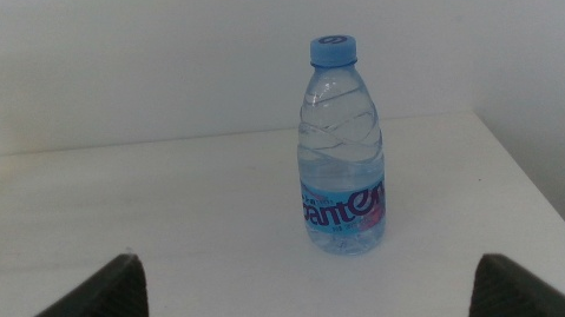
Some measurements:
The picture puts the point at column 385, row 297 at a depth of 37 centimeters.
Comparing how far the point at column 407, row 43 and the point at column 227, row 226 are from the camera, the nearer is the point at column 227, row 226.
Weighing the point at column 271, row 84 against the point at column 461, row 290 for camera distance, the nearer is the point at column 461, row 290.
By my estimate, the point at column 511, row 220 is 44 centimeters from the camera.
The estimated depth of the point at column 80, row 233 from the camera is 48 centimeters.
distance from the point at column 80, row 233 to the point at column 461, row 290 is roughly 33 centimeters
